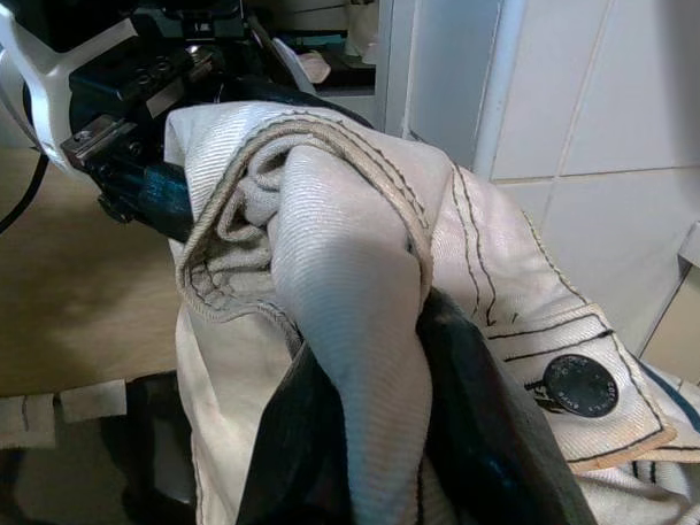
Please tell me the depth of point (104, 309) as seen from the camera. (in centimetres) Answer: Looks like 48.5 cm.
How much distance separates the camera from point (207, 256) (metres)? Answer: About 0.112 m from the camera.
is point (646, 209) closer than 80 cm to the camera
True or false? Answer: true
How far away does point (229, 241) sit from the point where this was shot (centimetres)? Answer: Around 10.7 cm.
